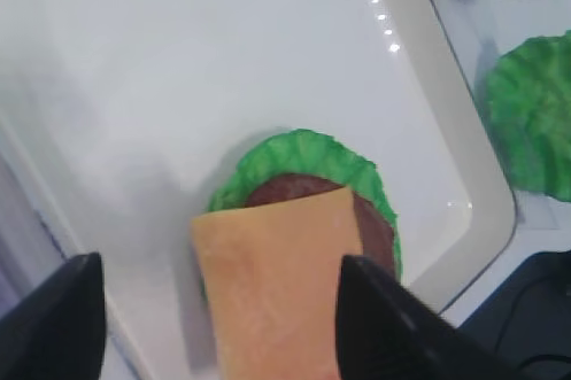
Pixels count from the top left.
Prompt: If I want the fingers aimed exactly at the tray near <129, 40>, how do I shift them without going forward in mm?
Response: left 41 millimetres / up 20 millimetres

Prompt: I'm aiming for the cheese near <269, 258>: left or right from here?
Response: right

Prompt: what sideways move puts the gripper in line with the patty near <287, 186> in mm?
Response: right 31 millimetres

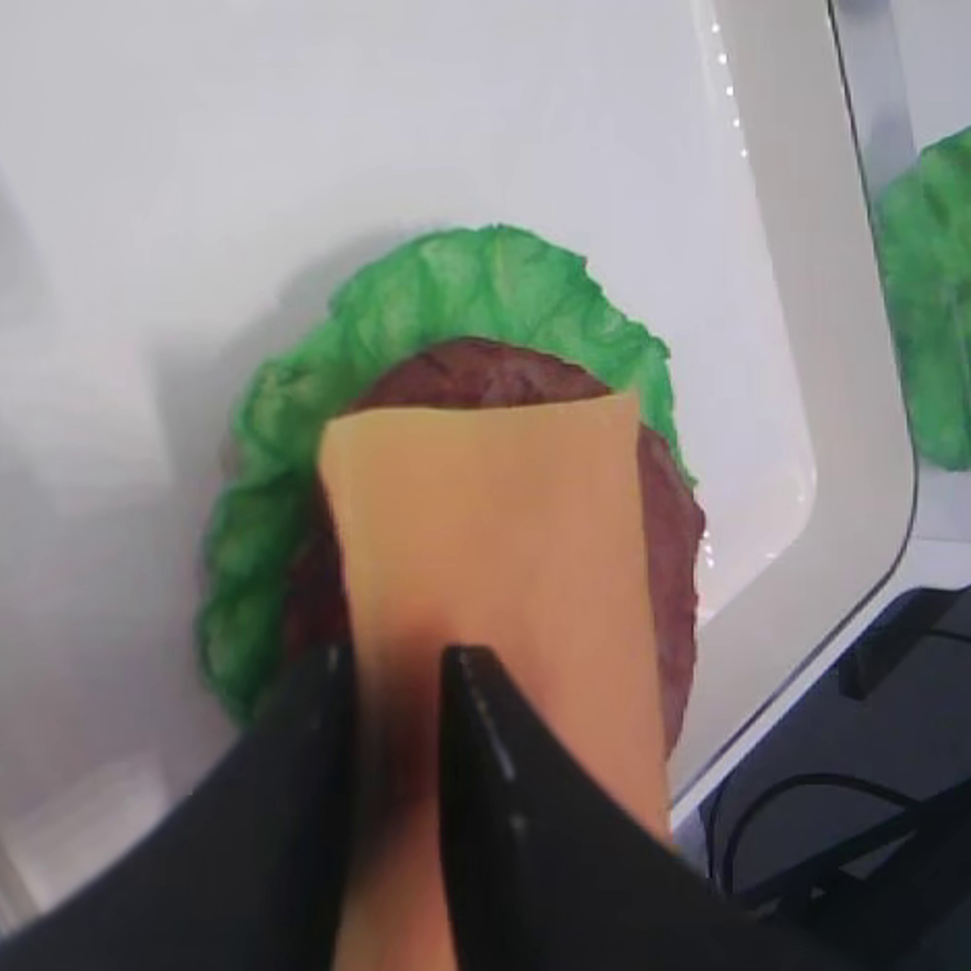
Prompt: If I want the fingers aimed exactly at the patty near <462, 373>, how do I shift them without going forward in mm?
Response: right 10 millimetres / up 25 millimetres

